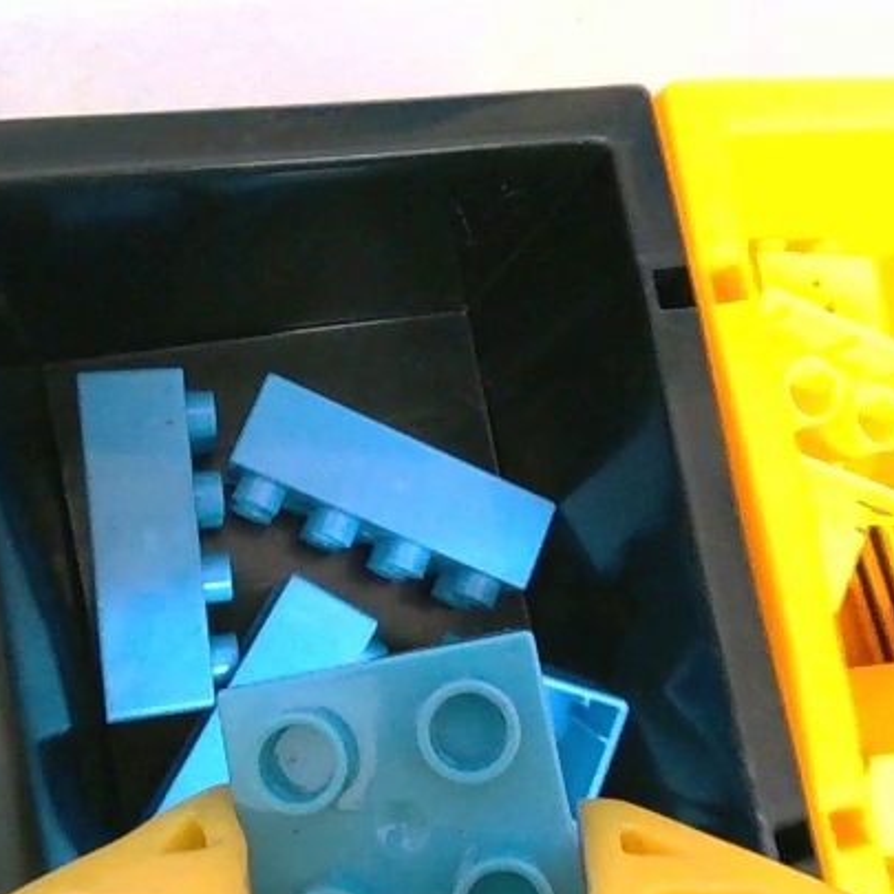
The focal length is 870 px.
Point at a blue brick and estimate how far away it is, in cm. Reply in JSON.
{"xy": [402, 848], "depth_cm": 8.0}
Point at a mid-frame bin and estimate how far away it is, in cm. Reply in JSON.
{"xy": [261, 186], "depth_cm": 13.1}
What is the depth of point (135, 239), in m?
0.140
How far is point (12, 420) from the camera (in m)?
0.142
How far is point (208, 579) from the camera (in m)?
0.163
